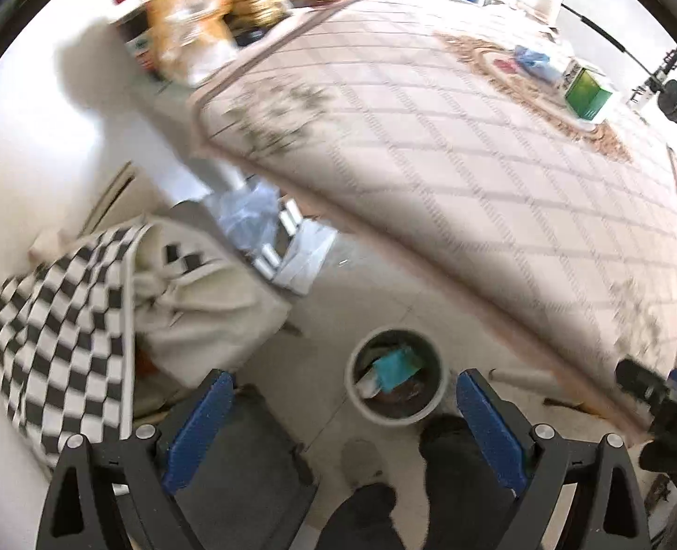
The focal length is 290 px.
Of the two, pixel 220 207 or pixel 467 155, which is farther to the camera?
pixel 220 207

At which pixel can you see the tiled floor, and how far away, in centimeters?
(322, 374), 89.4 centimeters

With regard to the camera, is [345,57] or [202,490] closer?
[345,57]

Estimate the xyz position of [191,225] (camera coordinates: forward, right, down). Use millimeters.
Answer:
(566, -322, -111)

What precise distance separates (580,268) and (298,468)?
877 mm

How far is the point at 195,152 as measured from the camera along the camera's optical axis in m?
0.395

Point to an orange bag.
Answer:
(187, 24)

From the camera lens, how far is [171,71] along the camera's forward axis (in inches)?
11.87

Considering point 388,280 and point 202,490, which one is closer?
point 202,490

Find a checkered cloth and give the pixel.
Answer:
[56, 346]

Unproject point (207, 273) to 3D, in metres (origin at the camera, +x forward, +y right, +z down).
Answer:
(0.488, -0.240, -0.005)

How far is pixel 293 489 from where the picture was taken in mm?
624

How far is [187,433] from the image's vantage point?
6.8cm

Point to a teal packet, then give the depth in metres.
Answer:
(395, 363), 0.672 metres

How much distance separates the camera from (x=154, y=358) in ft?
1.603

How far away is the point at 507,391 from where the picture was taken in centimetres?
82.2

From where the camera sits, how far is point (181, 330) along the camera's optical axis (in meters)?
0.478

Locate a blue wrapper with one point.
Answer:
(535, 61)

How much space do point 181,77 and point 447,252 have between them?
1.461 ft

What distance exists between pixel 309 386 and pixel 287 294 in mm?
319

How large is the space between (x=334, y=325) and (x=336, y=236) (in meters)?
0.312

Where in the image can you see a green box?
(588, 91)

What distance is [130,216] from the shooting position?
1.844ft
